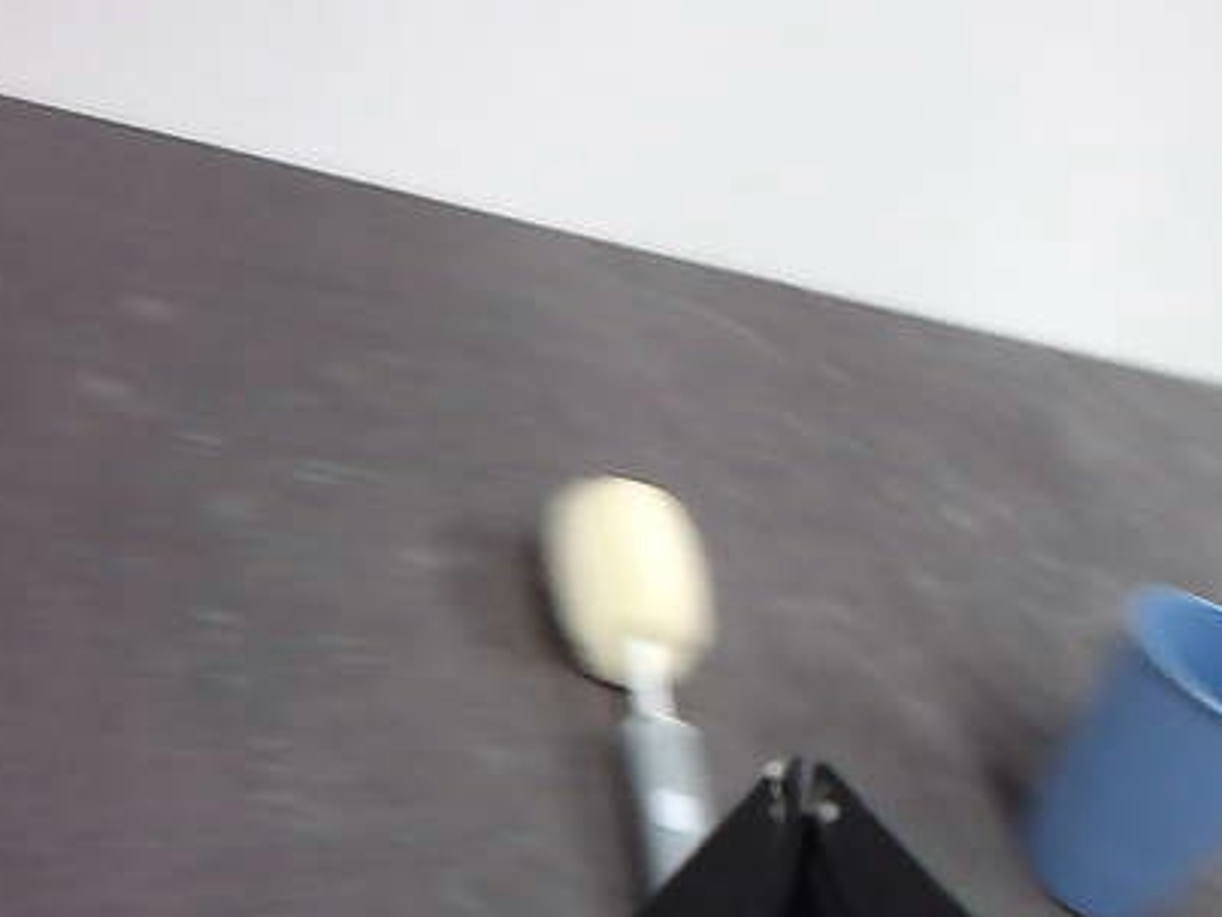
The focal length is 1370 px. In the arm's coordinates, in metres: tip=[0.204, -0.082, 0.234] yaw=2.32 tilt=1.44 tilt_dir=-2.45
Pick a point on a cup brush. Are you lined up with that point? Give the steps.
Cup brush: pixel (633, 600)
Going straight down, the gripper lands: below the image
Gap right in the image ≈ 0.009 m
Gap up in the image ≈ 0.318 m
Image right, in the arm's axes = (cos(yaw), sin(yaw)) = (cos(2.32), sin(2.32)) = (-0.681, 0.732)
Image up, in the arm's axes = (-sin(yaw), cos(yaw)) = (-0.732, -0.681)
Move = gap right × image right + gap up × image up = 0.009 × (-0.681, 0.732) + 0.318 × (-0.732, -0.681) = (-0.239, -0.210) m
New position = tip + move = (0.204, -0.082) + (-0.239, -0.210) = (-0.035, -0.292) m
Length of the move = √((-0.239)² + (-0.210)²) = 0.318 m
Lined up (within 0.02 m)? 0.318 ≥ 0.02, so no
